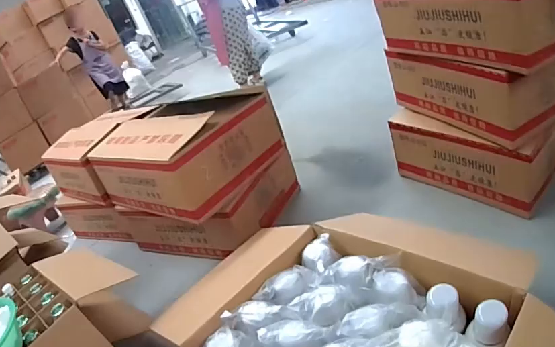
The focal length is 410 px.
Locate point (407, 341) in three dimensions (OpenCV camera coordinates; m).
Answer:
(0.283, 0.334, 0.779)

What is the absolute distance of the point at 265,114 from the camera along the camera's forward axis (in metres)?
1.69

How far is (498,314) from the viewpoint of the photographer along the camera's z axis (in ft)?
2.58

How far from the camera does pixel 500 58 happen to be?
1148mm

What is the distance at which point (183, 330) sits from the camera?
1.02 m

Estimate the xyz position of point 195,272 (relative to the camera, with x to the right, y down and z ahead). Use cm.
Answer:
(-32.9, 39.9, 160.7)

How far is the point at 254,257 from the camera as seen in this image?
1.23 meters

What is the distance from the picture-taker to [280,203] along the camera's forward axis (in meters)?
1.84

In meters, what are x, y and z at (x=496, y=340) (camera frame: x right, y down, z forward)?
(0.500, 0.335, 0.762)

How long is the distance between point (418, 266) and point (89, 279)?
0.99 m

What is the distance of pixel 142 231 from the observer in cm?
190.8

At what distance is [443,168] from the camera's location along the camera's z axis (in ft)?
5.35

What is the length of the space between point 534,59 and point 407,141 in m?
0.74

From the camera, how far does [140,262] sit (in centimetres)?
176.8

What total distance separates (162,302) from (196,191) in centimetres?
44.5
